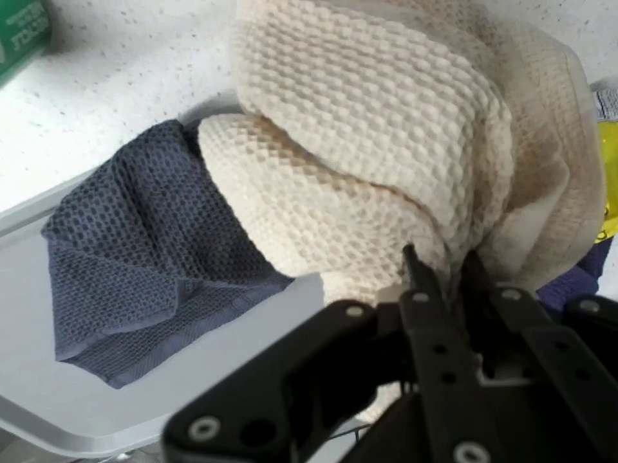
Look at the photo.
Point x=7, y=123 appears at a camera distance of 326 millimeters.
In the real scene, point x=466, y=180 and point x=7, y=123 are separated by 315 millimeters, point to point.
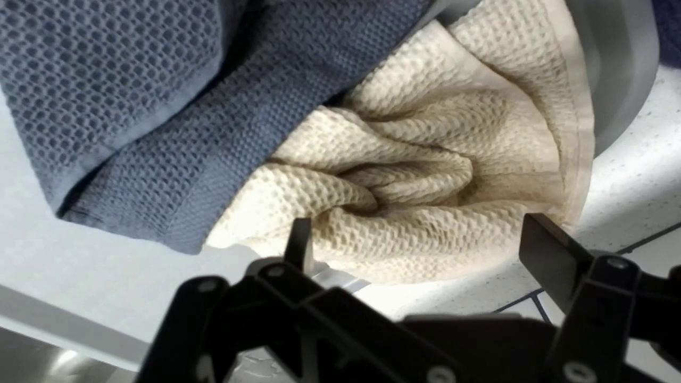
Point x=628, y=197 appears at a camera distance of 277 millimeters.
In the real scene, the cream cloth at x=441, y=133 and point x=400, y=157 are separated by 23 millimeters, point to point.
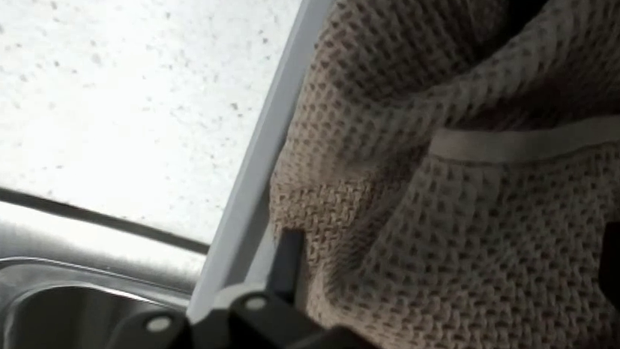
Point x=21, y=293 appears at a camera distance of 298 millimeters.
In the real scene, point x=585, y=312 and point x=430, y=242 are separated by 51 millimeters, point to point.
